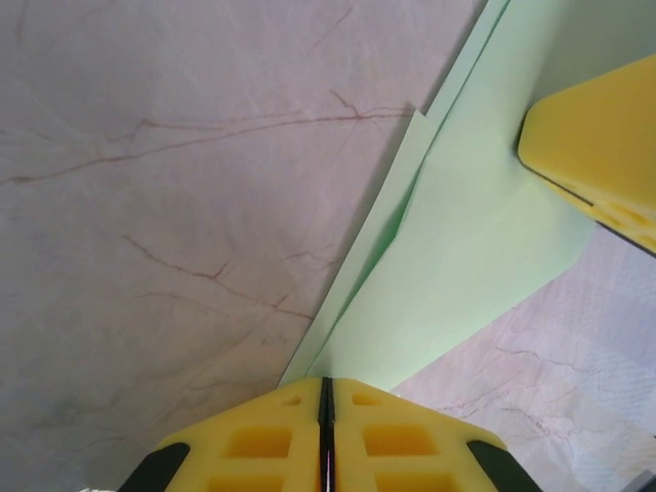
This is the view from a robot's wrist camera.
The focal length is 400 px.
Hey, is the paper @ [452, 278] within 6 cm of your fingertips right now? Yes.
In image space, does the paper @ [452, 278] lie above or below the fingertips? Above.
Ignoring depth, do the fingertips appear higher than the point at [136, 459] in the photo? Yes.
